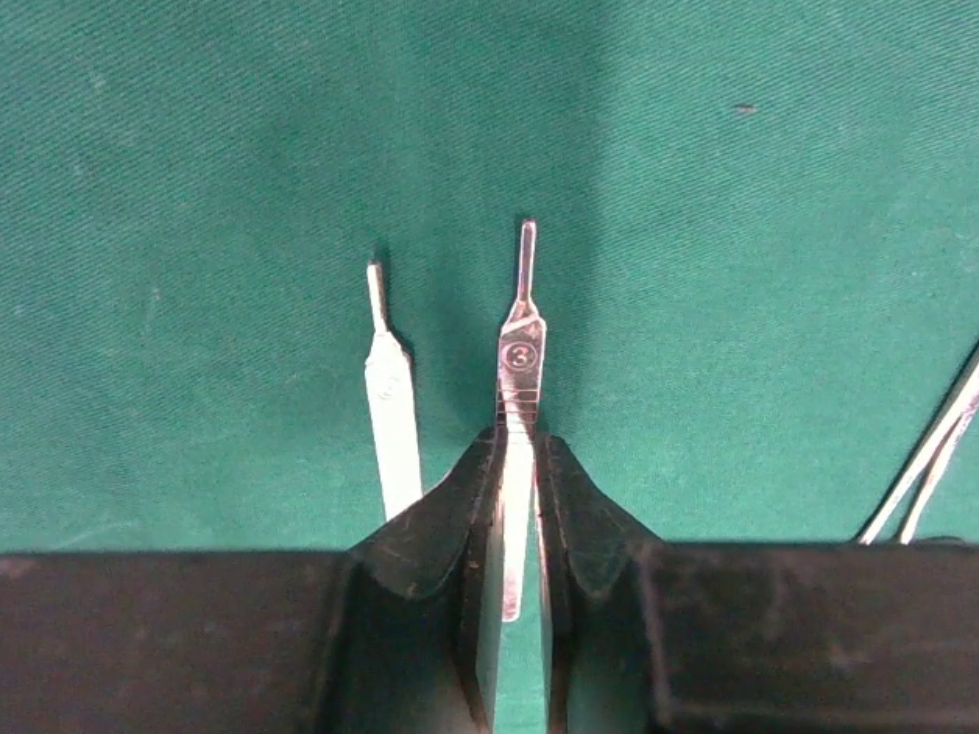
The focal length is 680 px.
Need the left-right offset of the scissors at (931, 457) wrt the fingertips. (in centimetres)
10.5 centimetres to the right, approximately.
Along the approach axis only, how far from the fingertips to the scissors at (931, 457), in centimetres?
0.9 centimetres more.
